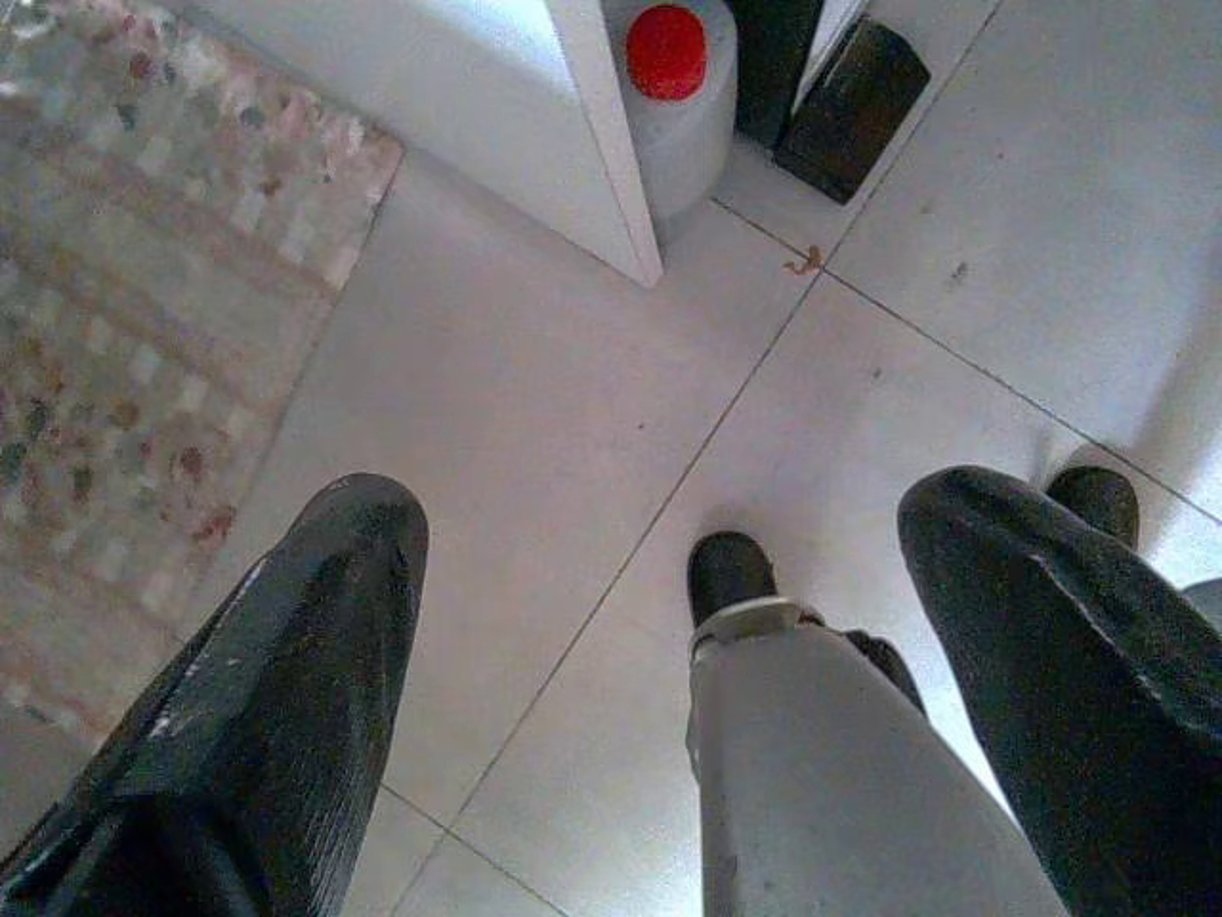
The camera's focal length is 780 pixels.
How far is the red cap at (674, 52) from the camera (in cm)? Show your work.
True size ≈ 4.0 cm
Opposite edges: (627, 52), (705, 52)
Apparent size = 705 − 627 = 78 px
Distance from the camera = focal length × true size / apparent size = 780 × 4.0 / 78 = 40.0 cm
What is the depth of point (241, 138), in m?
0.675
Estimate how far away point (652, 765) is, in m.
0.656
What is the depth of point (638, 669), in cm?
65.3
